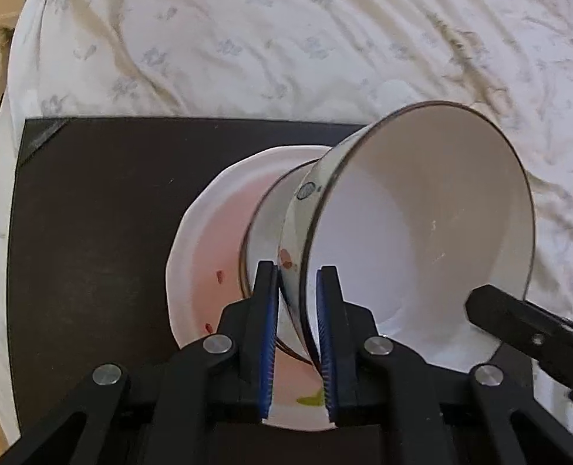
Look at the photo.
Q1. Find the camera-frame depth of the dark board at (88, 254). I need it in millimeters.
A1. Roughly 249 mm from the viewpoint.

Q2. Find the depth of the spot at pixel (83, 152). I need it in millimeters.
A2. Roughly 261 mm from the viewpoint.

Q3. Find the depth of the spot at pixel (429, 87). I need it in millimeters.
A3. Roughly 355 mm from the viewpoint.

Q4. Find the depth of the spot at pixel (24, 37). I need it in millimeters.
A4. Roughly 254 mm from the viewpoint.

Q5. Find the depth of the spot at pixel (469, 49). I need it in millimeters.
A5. Roughly 373 mm from the viewpoint.

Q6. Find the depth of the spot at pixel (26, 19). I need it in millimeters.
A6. Roughly 258 mm from the viewpoint.

